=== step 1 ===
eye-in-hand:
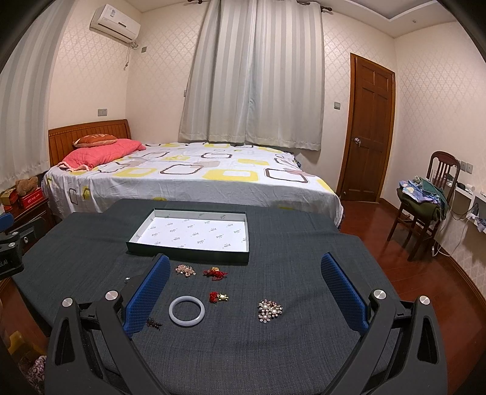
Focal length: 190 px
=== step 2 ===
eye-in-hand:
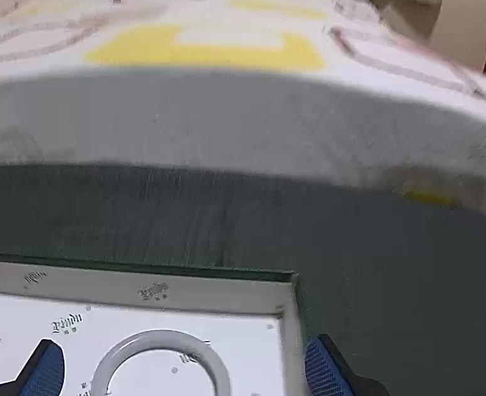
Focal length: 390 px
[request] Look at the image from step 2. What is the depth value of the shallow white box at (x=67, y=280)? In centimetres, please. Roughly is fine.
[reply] The shallow white box at (x=67, y=280) sits about 20 cm away.
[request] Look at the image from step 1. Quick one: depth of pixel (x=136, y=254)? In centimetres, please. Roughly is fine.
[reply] 42 cm from the camera.
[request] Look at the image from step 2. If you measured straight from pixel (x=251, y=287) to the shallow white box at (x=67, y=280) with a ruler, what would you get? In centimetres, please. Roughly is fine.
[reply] Straight line: 10 cm.
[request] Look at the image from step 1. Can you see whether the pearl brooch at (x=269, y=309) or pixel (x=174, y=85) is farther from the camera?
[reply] Farther: pixel (x=174, y=85)
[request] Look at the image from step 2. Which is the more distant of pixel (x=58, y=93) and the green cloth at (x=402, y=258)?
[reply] Pixel (x=58, y=93), by depth.
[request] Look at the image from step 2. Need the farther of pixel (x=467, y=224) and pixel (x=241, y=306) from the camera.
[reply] Pixel (x=467, y=224) is deeper.
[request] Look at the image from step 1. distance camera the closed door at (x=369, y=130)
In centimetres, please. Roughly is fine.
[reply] About 191 cm from the camera.
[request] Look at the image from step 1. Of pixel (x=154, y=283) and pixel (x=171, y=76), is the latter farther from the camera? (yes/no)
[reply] yes
